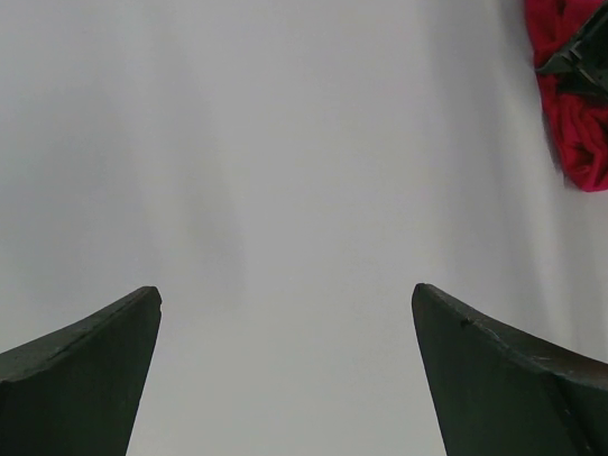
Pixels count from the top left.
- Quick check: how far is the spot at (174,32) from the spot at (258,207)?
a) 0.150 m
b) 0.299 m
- a
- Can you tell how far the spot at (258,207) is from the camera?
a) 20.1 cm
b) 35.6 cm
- b
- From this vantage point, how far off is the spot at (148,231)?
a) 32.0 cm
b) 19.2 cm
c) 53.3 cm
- a
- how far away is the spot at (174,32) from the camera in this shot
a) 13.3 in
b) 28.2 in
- a
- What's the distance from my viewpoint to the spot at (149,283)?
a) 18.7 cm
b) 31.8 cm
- b
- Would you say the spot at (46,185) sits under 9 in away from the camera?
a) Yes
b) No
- b
